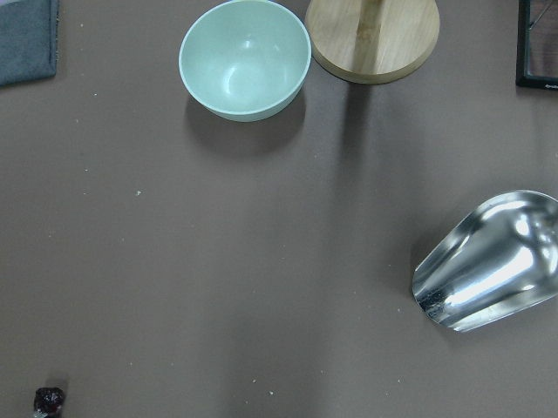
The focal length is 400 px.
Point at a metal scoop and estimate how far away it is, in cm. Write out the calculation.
Position in the image: (493, 269)
Edges: (471, 212), (511, 313)
Apparent size = sqrt((511 - 471)^2 + (313 - 212)^2) = 109 px
Actual size: about 9.3 cm
Depth = focal length * actual size / apparent size = 400 * 9.3 / 109 = 34.1 cm
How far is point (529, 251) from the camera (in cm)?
35.8
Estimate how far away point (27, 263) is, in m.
0.430
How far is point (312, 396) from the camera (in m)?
0.371
